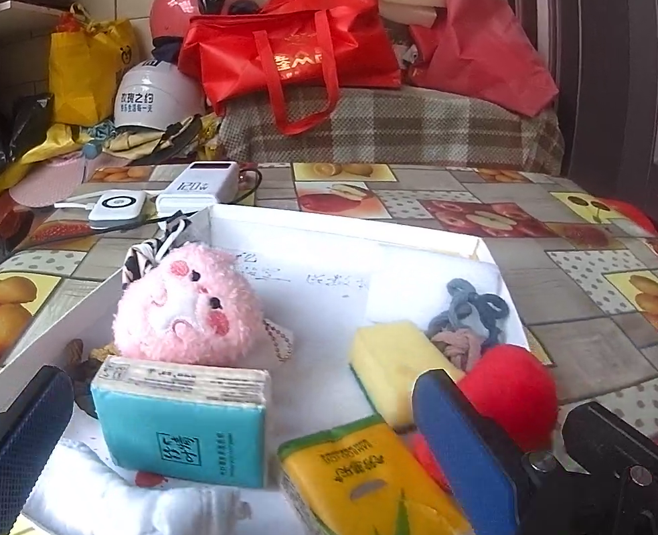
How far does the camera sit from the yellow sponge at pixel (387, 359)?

It's 8.2 in away.

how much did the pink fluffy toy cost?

can't tell from the photo

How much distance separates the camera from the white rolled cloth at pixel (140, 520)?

Maybe 3.9 in.

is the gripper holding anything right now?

No, the jaws are apart with nothing gripped between them.

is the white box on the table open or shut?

open

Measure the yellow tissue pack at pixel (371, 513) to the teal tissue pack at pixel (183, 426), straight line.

Somewhere around 3.1 in.

